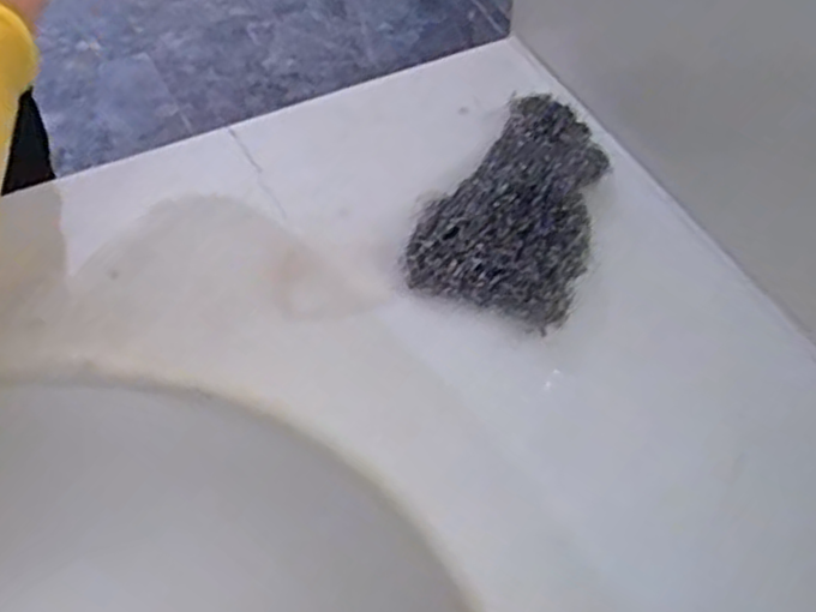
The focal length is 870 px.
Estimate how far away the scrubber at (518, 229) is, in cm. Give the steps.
Edges: (550, 95), (478, 309)
Physical size ≈ 10.5 cm
Size in pixels = √((550 - 478)² + (309 - 95)²) = 226 px
Depth = focal length · physical size / size in pixels = 870 · 10.5 / 226 = 40.4 cm
